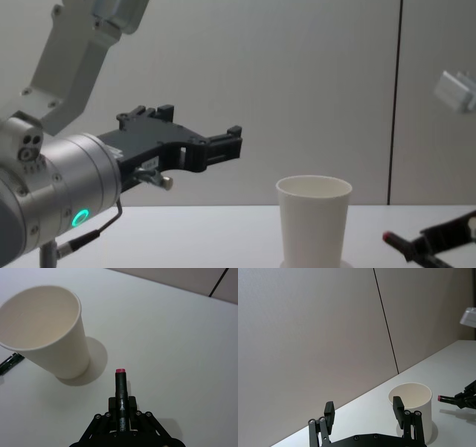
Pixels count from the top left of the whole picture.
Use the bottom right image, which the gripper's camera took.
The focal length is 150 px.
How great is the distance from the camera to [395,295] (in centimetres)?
54.9

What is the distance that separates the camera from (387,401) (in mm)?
468

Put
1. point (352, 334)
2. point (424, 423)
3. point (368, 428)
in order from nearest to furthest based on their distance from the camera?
point (424, 423)
point (368, 428)
point (352, 334)

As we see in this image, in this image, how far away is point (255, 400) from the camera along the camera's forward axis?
0.395 m

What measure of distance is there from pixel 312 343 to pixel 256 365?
0.157 m

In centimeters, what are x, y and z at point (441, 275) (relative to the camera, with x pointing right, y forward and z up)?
(36.5, 63.3, 34.6)

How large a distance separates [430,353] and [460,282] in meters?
0.370

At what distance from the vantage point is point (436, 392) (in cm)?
44.5

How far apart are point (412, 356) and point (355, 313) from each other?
32.4 centimetres

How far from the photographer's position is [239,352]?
0.363 m

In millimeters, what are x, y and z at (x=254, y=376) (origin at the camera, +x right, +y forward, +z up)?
(-274, 385, -55)

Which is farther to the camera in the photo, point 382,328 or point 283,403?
point 382,328

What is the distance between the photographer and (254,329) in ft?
1.217

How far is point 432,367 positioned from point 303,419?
510 millimetres

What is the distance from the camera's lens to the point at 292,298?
1.312 ft

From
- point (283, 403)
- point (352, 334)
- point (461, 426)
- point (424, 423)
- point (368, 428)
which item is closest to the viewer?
point (424, 423)

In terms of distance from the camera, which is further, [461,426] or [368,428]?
[368,428]

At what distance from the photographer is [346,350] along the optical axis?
0.497m

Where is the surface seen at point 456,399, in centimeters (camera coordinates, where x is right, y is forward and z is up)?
(21.6, 31.6, -9.7)

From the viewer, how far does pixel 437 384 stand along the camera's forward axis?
0.475 m

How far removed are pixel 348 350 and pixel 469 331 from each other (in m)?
0.718

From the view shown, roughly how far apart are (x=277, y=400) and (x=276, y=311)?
0.252 metres

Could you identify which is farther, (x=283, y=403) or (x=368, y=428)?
(x=283, y=403)
